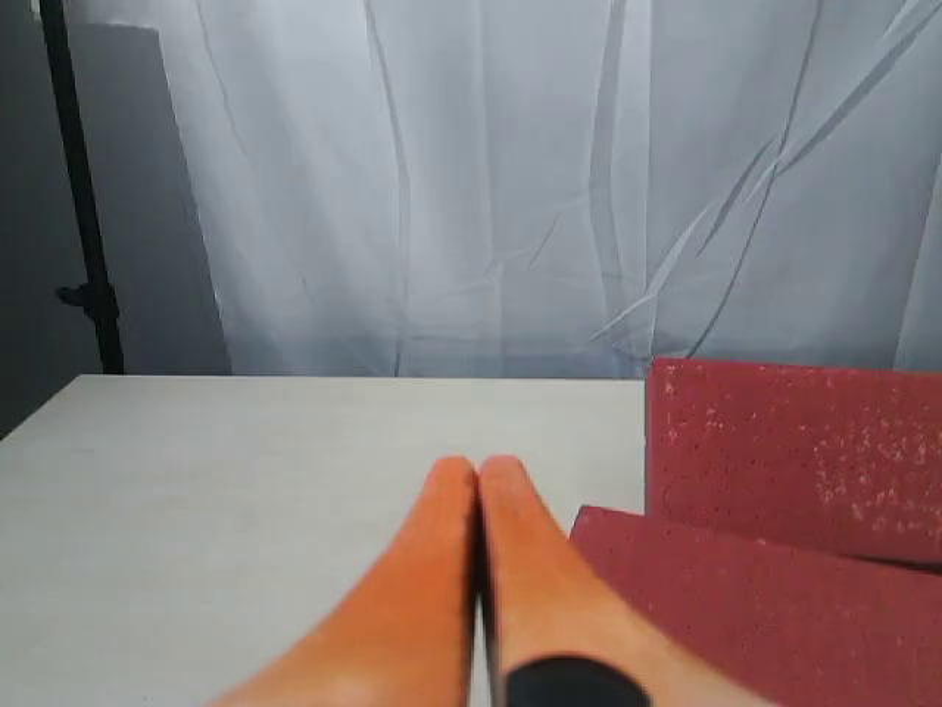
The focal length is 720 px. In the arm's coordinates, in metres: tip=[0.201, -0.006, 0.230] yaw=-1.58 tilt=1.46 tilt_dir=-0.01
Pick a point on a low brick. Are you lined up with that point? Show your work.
Low brick: at (707, 591)
Spot straight below the gripper: below the picture
Gap right in the picture ≈ 0.127 m
Gap up in the picture ≈ 0.182 m
Picture right, in the arm's axes = (cos(yaw), sin(yaw)) = (cos(-1.58), sin(-1.58)) = (-0.009, -1.000)
Picture up, in the arm's axes = (-sin(yaw), cos(yaw)) = (1.000, -0.009)
Move = gap right · picture right + gap up · picture up = 0.127 · (-0.009, -1.000) + 0.182 · (1.000, -0.009) = (0.181, -0.129) m
Target = tip + move = (0.201, -0.006) + (0.181, -0.129) = (0.382, -0.135) m
Distance to move = √(0.181² + (-0.129)²) = 0.222 m
Lined up (within 0.02 m)? 0.222 ≥ 0.02, so no
